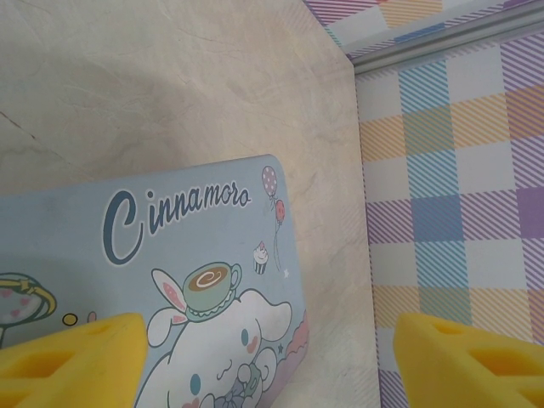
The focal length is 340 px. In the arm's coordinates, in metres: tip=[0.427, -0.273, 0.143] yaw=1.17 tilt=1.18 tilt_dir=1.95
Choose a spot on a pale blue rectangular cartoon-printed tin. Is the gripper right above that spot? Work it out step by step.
Pale blue rectangular cartoon-printed tin: at (195, 255)
Where the gripper would land: (155, 324)
Offset right in the image ≈ 0.016 m
Offset up in the image ≈ 0.024 m
Image right, in the arm's axes = (cos(yaw), sin(yaw)) = (cos(1.17), sin(1.17)) = (0.390, 0.921)
Image up, in the arm's axes = (-sin(yaw), cos(yaw)) = (-0.921, 0.390)
Move = offset right × image right + offset up × image up = 0.016 × (0.390, 0.921) + 0.024 × (-0.921, 0.390) = (-0.016, 0.024) m
New position = tip + move = (0.427, -0.273) + (-0.016, 0.024) = (0.411, -0.249) m
Distance to move = √((-0.016)² + 0.024²) = 0.029 m
Lined up (within 0.02 m)? 0.029 ≥ 0.02, so no
